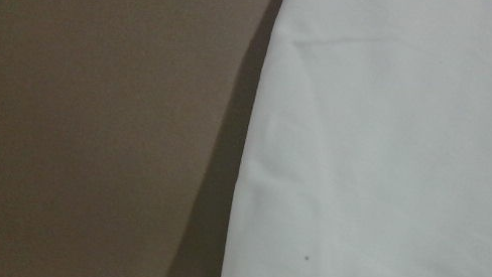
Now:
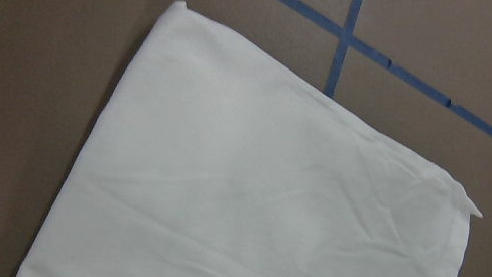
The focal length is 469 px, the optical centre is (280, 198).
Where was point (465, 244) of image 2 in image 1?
out of view
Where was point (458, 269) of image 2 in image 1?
out of view
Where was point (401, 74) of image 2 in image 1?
out of view
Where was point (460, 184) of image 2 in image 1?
out of view
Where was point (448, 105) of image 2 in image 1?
out of view
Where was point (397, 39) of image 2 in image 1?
out of view
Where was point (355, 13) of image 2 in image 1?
out of view
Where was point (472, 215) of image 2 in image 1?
out of view
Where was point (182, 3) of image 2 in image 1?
out of view
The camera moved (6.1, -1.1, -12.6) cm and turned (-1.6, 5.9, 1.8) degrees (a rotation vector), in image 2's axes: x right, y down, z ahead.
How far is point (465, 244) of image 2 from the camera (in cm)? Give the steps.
In image 1: out of view, so can't triangulate
Depth: about 44.9 cm
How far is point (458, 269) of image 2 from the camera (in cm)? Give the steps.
In image 1: out of view, so can't triangulate
Depth: about 44.4 cm
